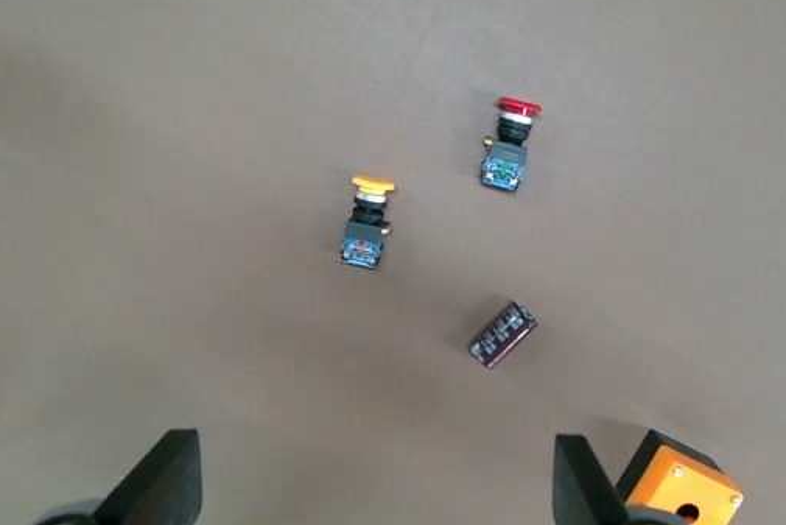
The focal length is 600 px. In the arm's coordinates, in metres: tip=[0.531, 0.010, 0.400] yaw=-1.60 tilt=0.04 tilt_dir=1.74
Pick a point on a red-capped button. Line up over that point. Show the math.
Red-capped button: pixel (514, 106)
Where the gripper would land: (423, 240)
Gap right in the image ≈ 0.081 m
Gap up in the image ≈ 0.119 m
Image right, in the arm's axes = (cos(yaw), sin(yaw)) = (cos(-1.60), sin(-1.60)) = (-0.029, -1.000)
Image up, in the arm's axes = (-sin(yaw), cos(yaw)) = (1.000, -0.029)
Move = gap right × image right + gap up × image up = 0.081 × (-0.029, -1.000) + 0.119 × (1.000, -0.029) = (0.117, -0.084) m
Goal = tip + move = (0.531, 0.010) + (0.117, -0.084) = (0.648, -0.074) m
Length of the move = √(0.117² + (-0.084)²) = 0.144 m
Lined up already (within 0.02 m)? 0.144 ≥ 0.02, so no
